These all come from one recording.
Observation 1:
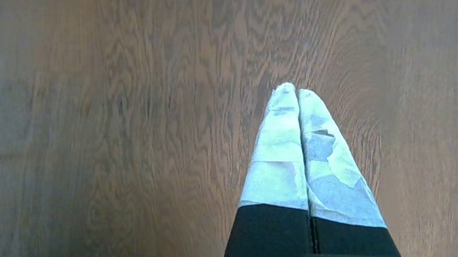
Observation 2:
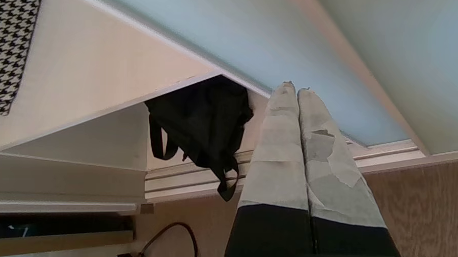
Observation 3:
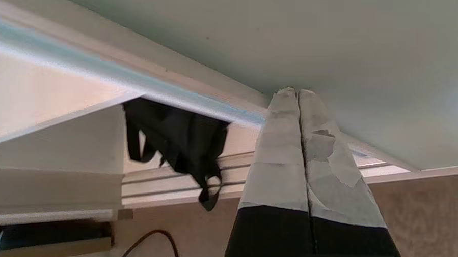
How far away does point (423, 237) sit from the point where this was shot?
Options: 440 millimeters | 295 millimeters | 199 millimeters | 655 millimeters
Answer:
655 millimeters
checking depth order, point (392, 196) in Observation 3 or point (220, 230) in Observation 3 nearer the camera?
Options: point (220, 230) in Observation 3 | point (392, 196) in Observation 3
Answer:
point (392, 196) in Observation 3
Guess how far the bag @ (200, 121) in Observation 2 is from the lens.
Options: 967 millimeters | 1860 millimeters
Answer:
967 millimeters
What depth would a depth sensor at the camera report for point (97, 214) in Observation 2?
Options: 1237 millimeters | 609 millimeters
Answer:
1237 millimeters
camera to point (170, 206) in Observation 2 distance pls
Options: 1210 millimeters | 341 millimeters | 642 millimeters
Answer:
1210 millimeters
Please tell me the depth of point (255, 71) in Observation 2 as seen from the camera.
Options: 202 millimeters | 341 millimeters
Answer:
341 millimeters
